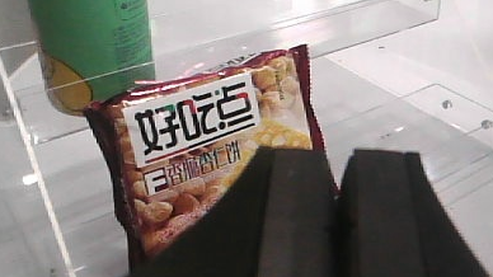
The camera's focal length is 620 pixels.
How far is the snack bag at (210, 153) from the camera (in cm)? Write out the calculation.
Physical size ≈ 13.4 cm
Edges: (112, 182), (316, 122)
Size in pixels = √((316 − 112)² + (182 − 122)²) = 213 px
Depth = focal length × physical size ÷ size in pixels = 620 × 13.4 ÷ 213 = 39.0 cm
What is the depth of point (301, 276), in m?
0.08
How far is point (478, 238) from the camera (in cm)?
43.4
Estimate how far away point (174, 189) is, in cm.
35.7
